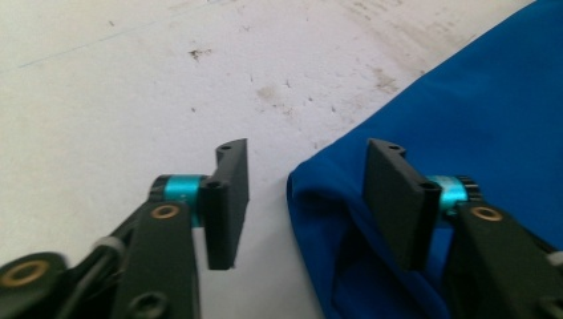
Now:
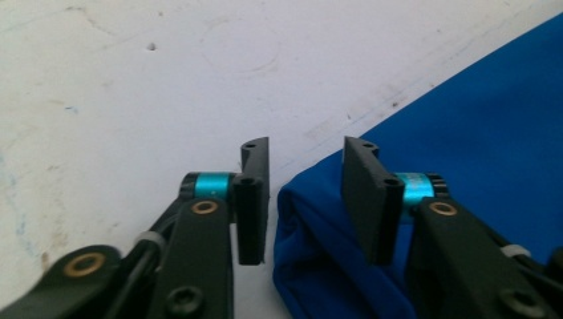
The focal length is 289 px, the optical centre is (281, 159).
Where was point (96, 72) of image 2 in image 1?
out of view
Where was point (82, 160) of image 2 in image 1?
out of view
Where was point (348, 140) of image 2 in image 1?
on the gripper
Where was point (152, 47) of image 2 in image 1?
out of view
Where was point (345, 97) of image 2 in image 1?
out of view
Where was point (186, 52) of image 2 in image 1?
out of view
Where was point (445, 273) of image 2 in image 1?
on the gripper
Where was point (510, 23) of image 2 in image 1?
out of view
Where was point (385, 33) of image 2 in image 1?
out of view
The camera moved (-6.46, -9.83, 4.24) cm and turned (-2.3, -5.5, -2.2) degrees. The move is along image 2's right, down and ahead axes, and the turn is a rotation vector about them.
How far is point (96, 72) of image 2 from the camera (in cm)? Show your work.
In image 1: out of view, so can't triangulate
Depth by eye ≈ 16.5 cm
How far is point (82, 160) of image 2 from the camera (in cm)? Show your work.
In image 1: out of view, so can't triangulate
Depth by eye ≈ 13.7 cm
